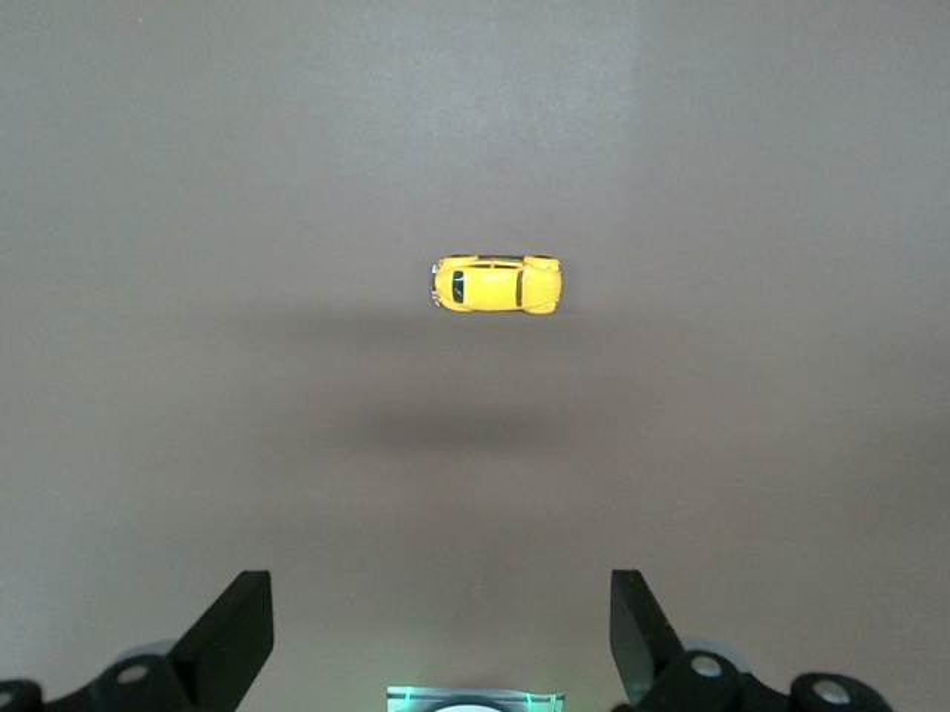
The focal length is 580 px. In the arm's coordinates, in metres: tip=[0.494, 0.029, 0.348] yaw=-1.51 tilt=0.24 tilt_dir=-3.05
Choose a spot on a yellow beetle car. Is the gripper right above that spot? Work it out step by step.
Yellow beetle car: pixel (469, 282)
Where the gripper would land: (464, 309)
Offset right in the picture: about 0.005 m
Offset up in the picture: about 0.024 m
Picture right, in the arm's axes = (cos(yaw), sin(yaw)) = (cos(-1.51), sin(-1.51)) = (0.061, -0.998)
Picture up, in the arm's axes = (-sin(yaw), cos(yaw)) = (0.998, 0.061)
Move = offset right * picture right + offset up * picture up = 0.005 * (0.061, -0.998) + 0.024 * (0.998, 0.061) = (0.024, -0.004) m
Goal = tip + move = (0.494, 0.029) + (0.024, -0.004) = (0.518, 0.025) m
Distance to move = sqrt(0.024^2 + (-0.004)^2) = 0.024 m
Lined up (within 0.02 m)? 0.024 >= 0.02, so no
